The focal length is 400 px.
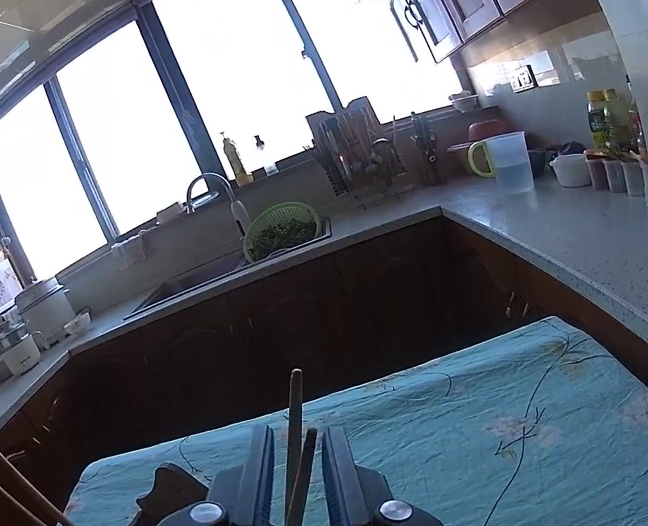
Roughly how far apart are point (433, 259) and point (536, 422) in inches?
35.42

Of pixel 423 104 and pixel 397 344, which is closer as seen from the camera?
pixel 397 344

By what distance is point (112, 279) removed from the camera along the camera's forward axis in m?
1.781

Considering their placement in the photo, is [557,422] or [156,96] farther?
[156,96]

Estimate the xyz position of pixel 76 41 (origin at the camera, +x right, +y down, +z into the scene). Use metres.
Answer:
(-1.281, -1.299, 1.615)

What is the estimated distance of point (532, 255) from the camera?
0.624 m

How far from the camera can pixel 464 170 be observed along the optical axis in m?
1.547

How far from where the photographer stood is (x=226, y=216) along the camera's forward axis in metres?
1.703

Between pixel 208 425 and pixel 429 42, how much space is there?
168.4 centimetres

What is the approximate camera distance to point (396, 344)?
4.221 feet

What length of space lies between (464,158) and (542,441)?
52.92 inches

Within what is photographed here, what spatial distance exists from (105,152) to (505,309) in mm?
1965

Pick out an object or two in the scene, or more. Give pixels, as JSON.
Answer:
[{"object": "darker stick", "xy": [304, 492]}, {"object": "wooden spoon handle", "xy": [295, 408]}]

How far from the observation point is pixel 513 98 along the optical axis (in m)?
1.434

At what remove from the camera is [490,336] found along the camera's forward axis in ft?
3.379

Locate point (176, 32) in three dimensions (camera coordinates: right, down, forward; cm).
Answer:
(-69.7, -121.3, 167.7)

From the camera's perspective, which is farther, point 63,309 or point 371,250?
point 63,309

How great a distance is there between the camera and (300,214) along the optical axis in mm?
1500
